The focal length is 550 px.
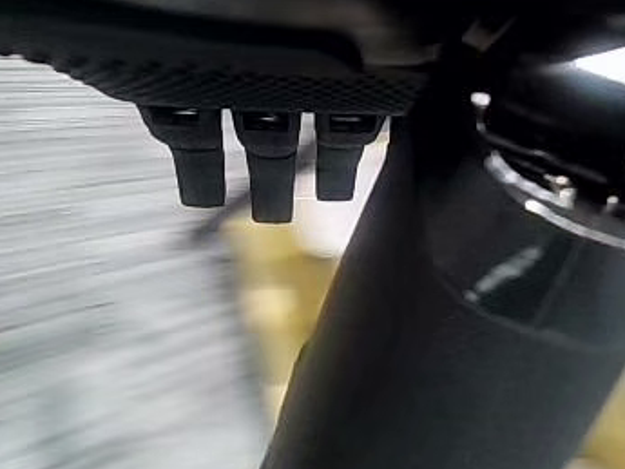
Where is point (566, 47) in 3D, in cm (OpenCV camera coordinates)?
(2.8, -2.1, 5.8)

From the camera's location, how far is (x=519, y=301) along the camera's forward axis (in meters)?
0.060

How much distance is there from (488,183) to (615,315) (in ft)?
0.067

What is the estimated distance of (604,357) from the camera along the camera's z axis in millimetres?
62

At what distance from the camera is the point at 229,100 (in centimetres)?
8.7

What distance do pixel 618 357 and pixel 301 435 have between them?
4.9cm

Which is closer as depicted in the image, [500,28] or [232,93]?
[500,28]

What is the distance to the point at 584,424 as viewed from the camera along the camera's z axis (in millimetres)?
71

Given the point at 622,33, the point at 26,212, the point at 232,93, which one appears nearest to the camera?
the point at 622,33

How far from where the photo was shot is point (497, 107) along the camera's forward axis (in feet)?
0.202

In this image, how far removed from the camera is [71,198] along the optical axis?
2.142 feet

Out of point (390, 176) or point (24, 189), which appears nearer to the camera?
point (390, 176)

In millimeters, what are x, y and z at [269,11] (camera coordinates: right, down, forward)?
(-4, -23, 55)

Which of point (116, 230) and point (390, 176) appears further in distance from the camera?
point (116, 230)

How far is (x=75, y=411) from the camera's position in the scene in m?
0.616

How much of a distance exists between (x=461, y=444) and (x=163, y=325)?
2.117ft

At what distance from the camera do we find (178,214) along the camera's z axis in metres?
0.713

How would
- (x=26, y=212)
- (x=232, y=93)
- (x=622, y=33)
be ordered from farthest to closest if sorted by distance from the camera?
(x=26, y=212), (x=232, y=93), (x=622, y=33)

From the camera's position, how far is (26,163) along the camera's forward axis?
0.636 m

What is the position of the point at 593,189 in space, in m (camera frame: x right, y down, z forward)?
(0.033, -0.005, 0.062)

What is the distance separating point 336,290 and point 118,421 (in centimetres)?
62.8

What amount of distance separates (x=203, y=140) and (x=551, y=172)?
0.291ft
